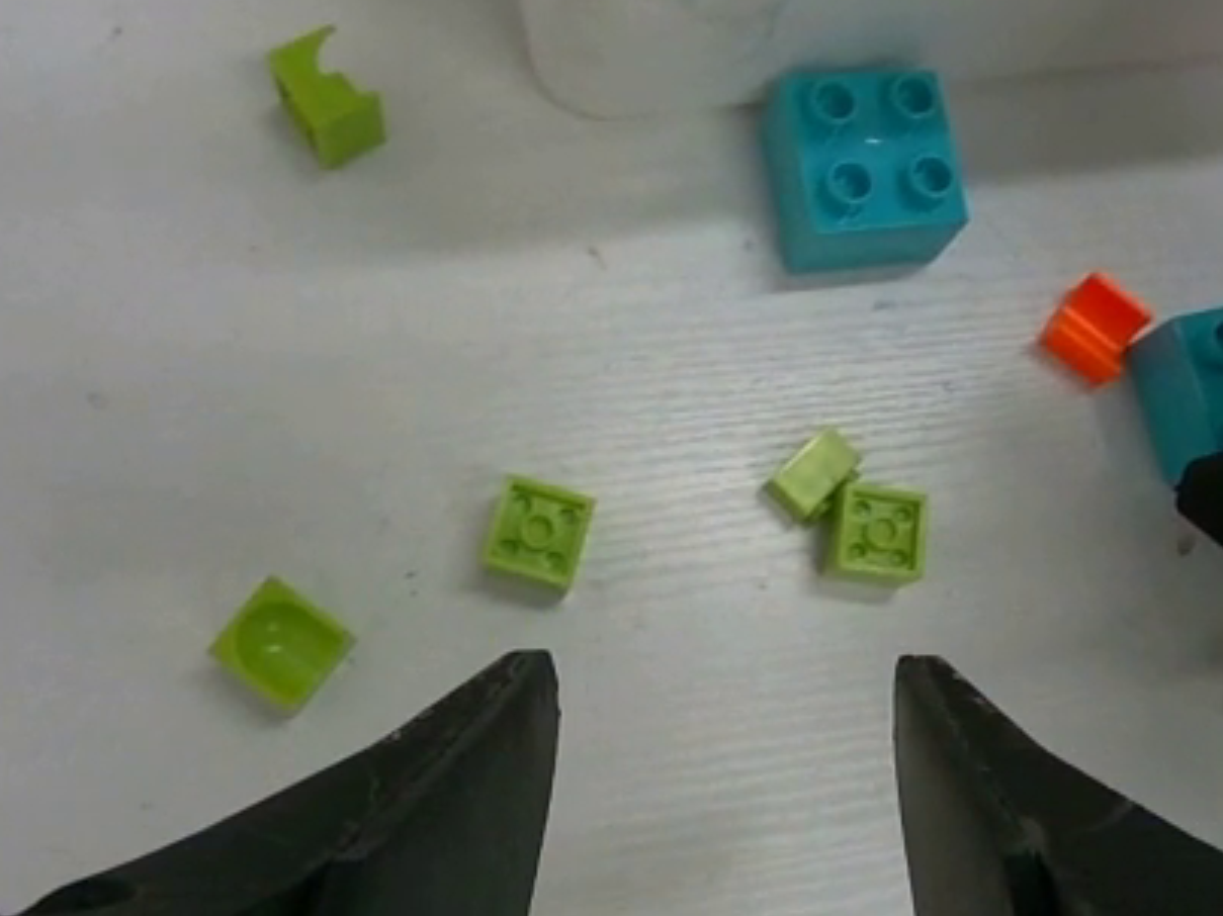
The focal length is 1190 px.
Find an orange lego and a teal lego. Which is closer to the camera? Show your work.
Orange lego: at (1100, 329), depth ≈ 24.2 cm
Teal lego: at (866, 165), depth ≈ 21.5 cm
Depths: 21.5 < 24.2
Answer: teal lego
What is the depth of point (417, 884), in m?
0.092
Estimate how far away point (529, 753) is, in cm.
13.3
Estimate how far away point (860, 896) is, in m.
0.215
